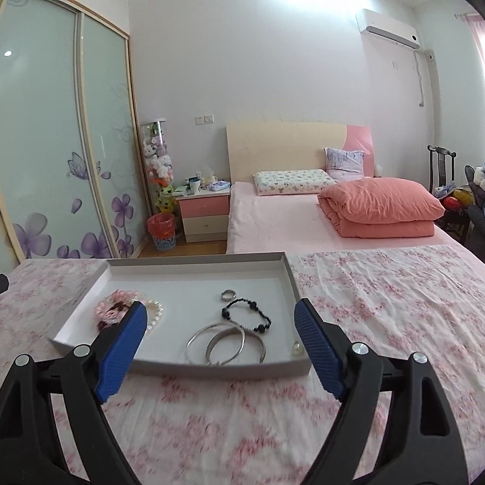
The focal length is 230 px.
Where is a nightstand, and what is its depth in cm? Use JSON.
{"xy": [203, 213], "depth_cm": 203.4}
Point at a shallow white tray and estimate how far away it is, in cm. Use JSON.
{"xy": [189, 285], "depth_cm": 36.6}
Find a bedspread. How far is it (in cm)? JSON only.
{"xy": [407, 300], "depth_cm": 25.9}
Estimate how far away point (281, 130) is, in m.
1.927
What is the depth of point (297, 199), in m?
1.620
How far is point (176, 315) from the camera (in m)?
0.309
